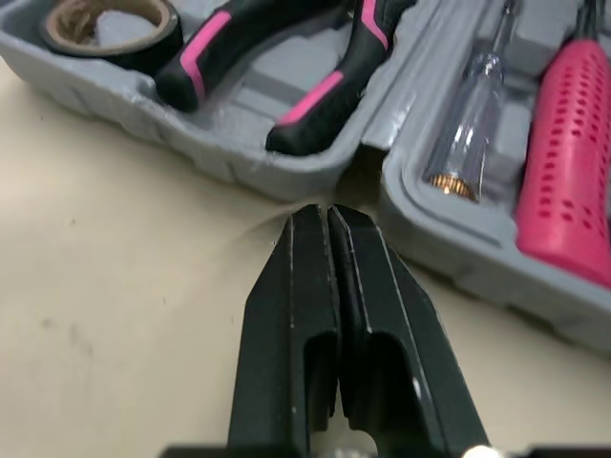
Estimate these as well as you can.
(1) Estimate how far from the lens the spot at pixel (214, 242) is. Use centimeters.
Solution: 10.1
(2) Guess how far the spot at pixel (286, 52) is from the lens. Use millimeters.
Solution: 125
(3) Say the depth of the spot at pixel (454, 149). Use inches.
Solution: 4.0
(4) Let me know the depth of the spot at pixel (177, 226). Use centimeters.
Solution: 10.3
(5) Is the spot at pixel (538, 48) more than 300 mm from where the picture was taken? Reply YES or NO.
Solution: NO
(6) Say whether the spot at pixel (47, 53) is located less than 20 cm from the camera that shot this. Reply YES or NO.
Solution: YES
